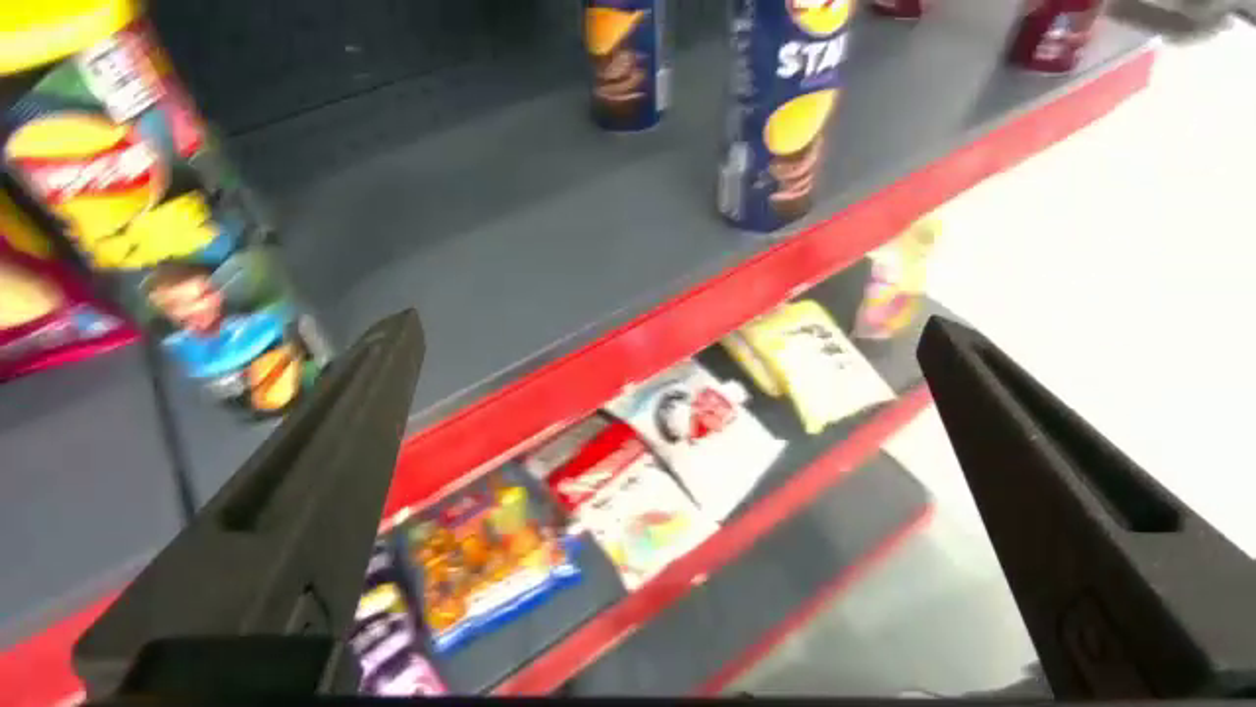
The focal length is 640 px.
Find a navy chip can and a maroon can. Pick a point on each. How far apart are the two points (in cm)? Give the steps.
Navy chip can: at (787, 32), depth ≈ 34.7 cm
Maroon can: at (1062, 36), depth ≈ 55.9 cm
Offset across the image ≈ 31.2 cm
Depth offset = 55.9 - 34.7 = 21.2 cm
Total distance = √(offset across the image² + depth offset²) = √(31.2² + 21.2²) = 37.7 cm
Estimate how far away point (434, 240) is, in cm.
45.6
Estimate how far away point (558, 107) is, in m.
0.576
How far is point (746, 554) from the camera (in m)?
1.170
